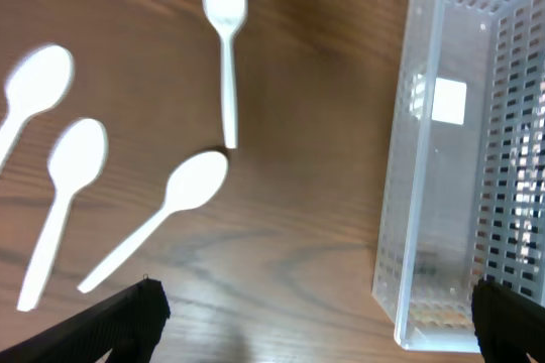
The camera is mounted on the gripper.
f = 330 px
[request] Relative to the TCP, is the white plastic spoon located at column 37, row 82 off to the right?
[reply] no
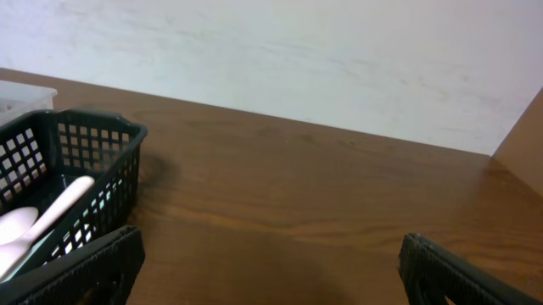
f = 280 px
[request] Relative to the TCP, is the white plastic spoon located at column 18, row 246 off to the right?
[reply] no
